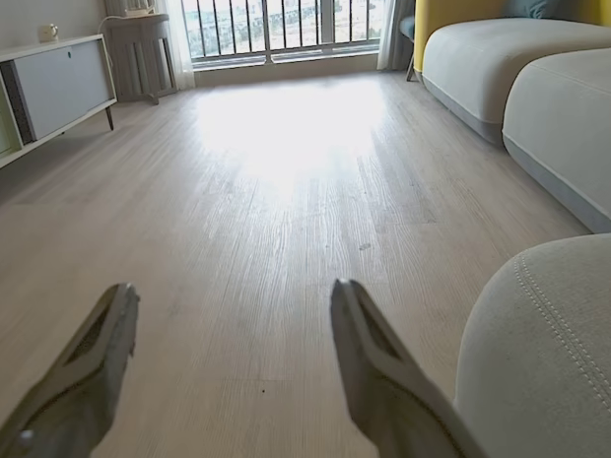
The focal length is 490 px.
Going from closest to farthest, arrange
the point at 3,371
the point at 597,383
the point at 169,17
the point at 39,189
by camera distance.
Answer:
the point at 597,383 → the point at 3,371 → the point at 39,189 → the point at 169,17

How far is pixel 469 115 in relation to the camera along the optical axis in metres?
1.867

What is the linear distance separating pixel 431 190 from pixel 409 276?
47.8cm

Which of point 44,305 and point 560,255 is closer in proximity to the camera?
point 560,255

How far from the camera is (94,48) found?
90.67 inches

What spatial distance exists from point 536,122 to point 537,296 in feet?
3.403

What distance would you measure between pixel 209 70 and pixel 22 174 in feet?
6.069

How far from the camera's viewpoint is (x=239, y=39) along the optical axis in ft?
11.846

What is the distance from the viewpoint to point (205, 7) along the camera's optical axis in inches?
137.74

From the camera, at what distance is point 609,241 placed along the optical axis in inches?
19.08

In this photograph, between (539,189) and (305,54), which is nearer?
(539,189)

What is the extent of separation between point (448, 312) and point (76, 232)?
107.3cm

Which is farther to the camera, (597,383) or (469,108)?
(469,108)

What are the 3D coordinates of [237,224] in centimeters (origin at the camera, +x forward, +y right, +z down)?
(139.7, -19.6, -1.3)

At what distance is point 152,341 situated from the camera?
3.079ft

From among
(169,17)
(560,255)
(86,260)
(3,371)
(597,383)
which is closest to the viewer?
(597,383)

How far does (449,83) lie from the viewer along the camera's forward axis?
2072 millimetres

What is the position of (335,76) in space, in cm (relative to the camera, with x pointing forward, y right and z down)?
(335.0, 19.8, -103.6)

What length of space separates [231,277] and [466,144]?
3.717ft

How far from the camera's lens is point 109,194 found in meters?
1.682

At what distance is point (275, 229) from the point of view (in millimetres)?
1358

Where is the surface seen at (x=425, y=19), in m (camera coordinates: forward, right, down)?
(2.587, 0.607, -1.079)

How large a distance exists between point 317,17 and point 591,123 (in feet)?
9.279
